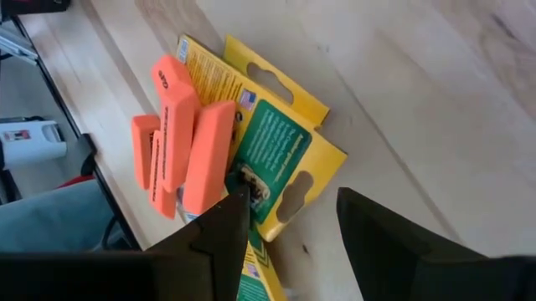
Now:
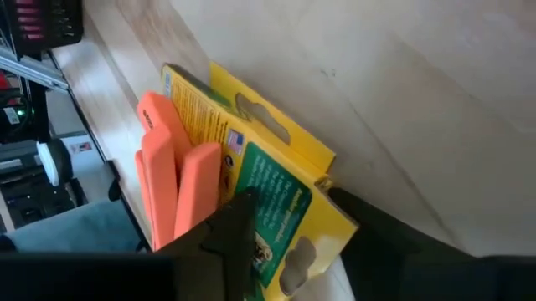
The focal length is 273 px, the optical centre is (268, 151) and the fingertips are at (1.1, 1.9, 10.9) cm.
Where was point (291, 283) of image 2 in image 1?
[287, 213]
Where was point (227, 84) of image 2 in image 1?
[240, 54]
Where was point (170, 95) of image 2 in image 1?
[185, 61]
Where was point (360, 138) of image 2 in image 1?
[344, 98]
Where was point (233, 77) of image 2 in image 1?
[247, 48]
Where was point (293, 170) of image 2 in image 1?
[297, 119]
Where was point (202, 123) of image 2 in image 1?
[215, 85]
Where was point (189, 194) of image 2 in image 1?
[208, 139]
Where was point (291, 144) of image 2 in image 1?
[293, 102]
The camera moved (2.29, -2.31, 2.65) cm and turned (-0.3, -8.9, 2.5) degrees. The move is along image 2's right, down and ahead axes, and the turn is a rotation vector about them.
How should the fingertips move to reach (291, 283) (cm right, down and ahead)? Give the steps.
Match in image 1: (287, 213)
Lens distortion: small
Corrected for the turn = (287, 213) rotated by (0.3, 8.9, -2.5) degrees = (333, 211)
Parallax in y = 211 − 283 = -72 px
Pixels from centre = 211 − 151 = 60 px
Depth = (focal length × move down − pixels from centre × move ahead) ÷ parallax = (273 × (-2.31) − 60 × 2.65) ÷ (-72) = (-630.63 − 159) ÷ (-72) = -789.63 ÷ (-72) = 11.0 cm
Right of the camera = (x − centre x) × depth ÷ focal length = (291 − 268) × 11.0 ÷ 273 = 0.9 cm
Down from the camera = (y − centre y) × depth ÷ focal length = (283 − 151) × 11.0 ÷ 273 = 5.3 cm
From the fingertips = (right, down, depth) − fingertips = (0.9, 5.3, 11.0) − (1.1, 1.9, 10.9) = (-0.2, 3.4, 0.1) cm
If I closed now, would that point be between the fingertips? no
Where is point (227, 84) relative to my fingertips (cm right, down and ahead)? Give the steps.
Match in image 1: (240, 54)
Lens distortion: small
Corrected for the turn = (240, 54) rotated by (0.3, 8.9, -2.5) degrees = (278, 53)
Parallax in x = 278 − 227 = 51 px
Pixels from centre = 278 − 268 = 10 px
Depth = (focal length × move right − pixels from centre × move ahead) ÷ parallax = (273 × 2.29 − 10 × 2.65) ÷ 51 = (625.17 − 26.5) ÷ 51 = 598.67 ÷ 51 = 11.7 cm
Right of the camera = (x − centre x) × depth ÷ focal length = (227 − 268) × 11.7 ÷ 273 = -1.8 cm
Down from the camera = (y − centre y) × depth ÷ focal length = (84 − 151) × 11.7 ÷ 273 = -2.9 cm
From the fingertips = (right, down, depth) − fingertips = (-1.8, -2.9, 11.7) − (1.1, 1.9, 10.9) = (-2.9, -4.8, 0.8) cm
If I closed now, would that point be between the fingertips? no
